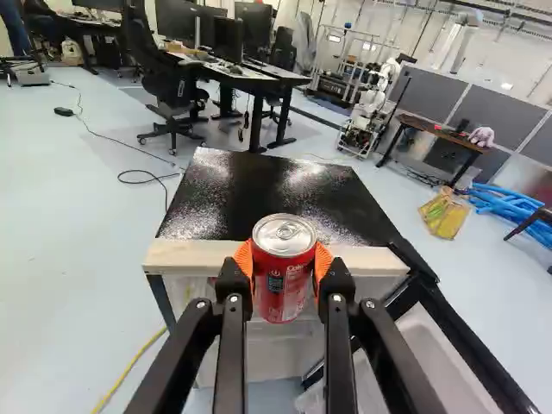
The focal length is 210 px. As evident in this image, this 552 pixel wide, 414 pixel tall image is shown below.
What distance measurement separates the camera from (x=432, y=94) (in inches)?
103.16

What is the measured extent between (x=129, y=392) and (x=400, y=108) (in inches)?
148.29

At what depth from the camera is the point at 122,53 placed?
3.92m

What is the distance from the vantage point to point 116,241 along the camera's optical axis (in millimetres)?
1163

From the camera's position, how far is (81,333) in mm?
809

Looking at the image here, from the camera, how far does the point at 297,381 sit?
2.802 ft

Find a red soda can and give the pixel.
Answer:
(285,293)

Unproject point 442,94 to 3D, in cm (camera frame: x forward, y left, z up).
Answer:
(256.8, -201.9, 155.3)

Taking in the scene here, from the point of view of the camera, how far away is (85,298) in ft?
2.98

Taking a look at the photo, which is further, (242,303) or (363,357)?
(363,357)

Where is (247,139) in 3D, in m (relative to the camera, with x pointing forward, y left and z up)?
(2.674, 0.476, 1.000)

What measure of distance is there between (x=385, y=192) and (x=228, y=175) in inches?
89.51

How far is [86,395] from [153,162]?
65.23 inches

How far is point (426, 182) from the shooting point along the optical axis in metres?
2.78

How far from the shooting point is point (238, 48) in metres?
1.86

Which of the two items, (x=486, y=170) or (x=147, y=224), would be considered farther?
(x=486, y=170)

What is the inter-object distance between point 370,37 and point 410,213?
16.053 ft

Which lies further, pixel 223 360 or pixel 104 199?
pixel 104 199
